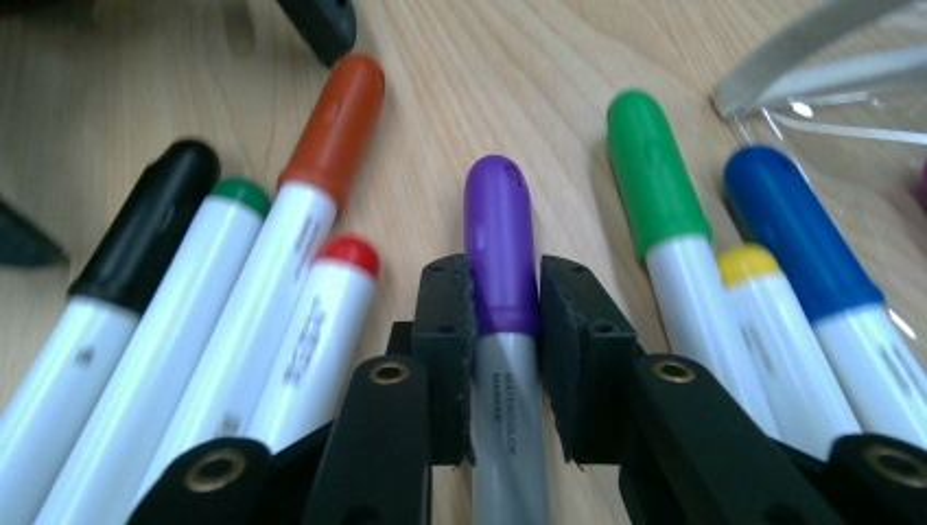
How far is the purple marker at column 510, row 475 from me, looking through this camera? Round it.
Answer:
8 cm
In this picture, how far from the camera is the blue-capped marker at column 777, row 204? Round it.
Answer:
11 cm
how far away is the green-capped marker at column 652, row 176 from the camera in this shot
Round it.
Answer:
11 cm
